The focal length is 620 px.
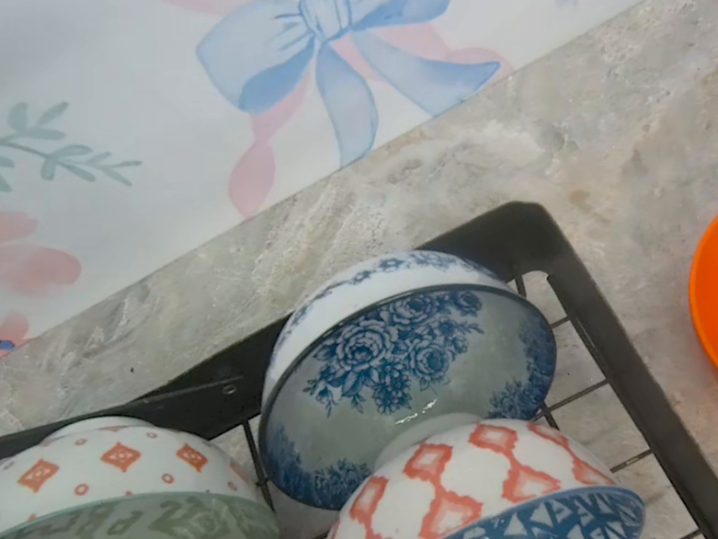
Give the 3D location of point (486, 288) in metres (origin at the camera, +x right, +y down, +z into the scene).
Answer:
(0.043, 0.006, 0.204)

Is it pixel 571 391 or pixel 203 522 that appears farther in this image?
pixel 571 391

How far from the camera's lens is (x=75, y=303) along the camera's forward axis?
1.435 ft

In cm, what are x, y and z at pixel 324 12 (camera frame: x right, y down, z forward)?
(-1.3, -12.5, 36.6)

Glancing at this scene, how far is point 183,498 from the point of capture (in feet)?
0.742

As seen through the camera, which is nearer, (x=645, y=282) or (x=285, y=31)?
(x=645, y=282)

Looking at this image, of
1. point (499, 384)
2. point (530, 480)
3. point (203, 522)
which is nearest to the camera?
point (530, 480)

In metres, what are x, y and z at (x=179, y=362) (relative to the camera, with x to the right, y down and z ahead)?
(-0.096, 0.052, 0.374)

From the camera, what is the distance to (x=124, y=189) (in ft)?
1.307

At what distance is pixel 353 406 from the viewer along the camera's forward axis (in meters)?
0.284

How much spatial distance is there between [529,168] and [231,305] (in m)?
0.188

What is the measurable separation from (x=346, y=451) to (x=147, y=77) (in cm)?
20.8

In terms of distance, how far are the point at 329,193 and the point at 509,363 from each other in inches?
7.01

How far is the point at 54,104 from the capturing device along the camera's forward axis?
35.8 cm

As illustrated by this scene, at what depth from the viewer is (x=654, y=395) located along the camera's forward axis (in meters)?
0.211

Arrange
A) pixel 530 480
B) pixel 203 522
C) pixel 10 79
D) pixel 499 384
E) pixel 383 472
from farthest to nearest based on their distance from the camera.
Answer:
pixel 10 79
pixel 499 384
pixel 203 522
pixel 383 472
pixel 530 480

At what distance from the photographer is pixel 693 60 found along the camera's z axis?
360 mm

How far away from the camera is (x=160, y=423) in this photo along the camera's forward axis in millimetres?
280

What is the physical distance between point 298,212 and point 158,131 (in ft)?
0.265

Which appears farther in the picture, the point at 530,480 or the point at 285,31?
the point at 285,31

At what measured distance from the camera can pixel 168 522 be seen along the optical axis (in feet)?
0.799

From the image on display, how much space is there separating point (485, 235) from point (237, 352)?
0.115m

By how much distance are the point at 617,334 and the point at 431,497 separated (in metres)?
0.111
